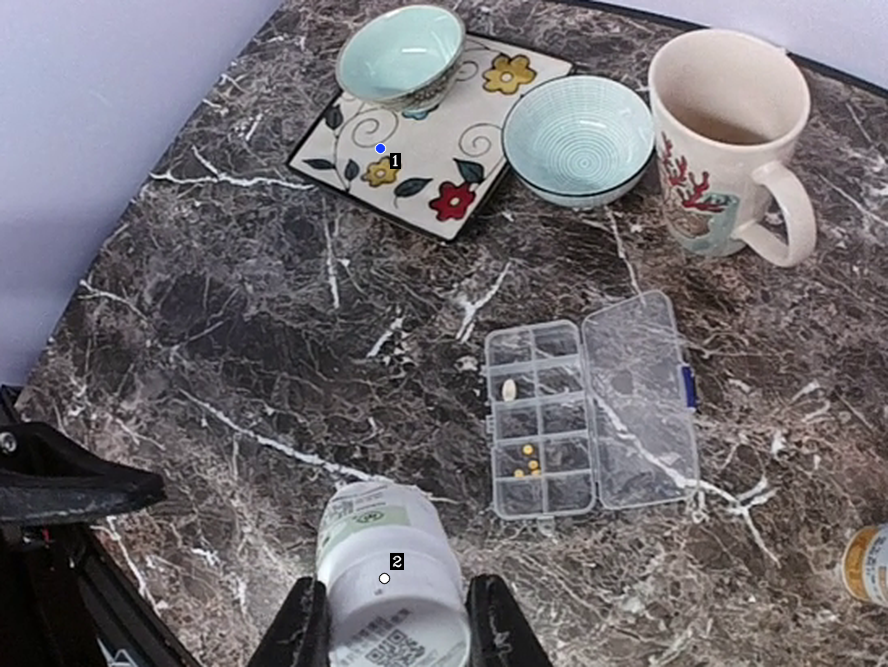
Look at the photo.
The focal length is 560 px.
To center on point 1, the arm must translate left.
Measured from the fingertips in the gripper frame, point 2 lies 0.002 m left, 0.011 m up and 0.003 m back.
